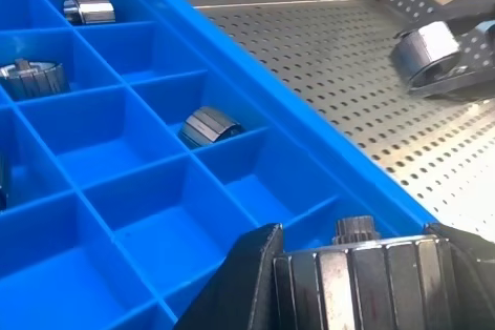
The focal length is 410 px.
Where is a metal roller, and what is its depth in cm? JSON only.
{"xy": [85, 7], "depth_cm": 24.8}
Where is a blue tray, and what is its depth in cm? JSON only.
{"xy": [123, 219], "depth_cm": 18.5}
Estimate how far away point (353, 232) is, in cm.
9.5
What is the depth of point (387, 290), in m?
0.078
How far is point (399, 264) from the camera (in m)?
0.079
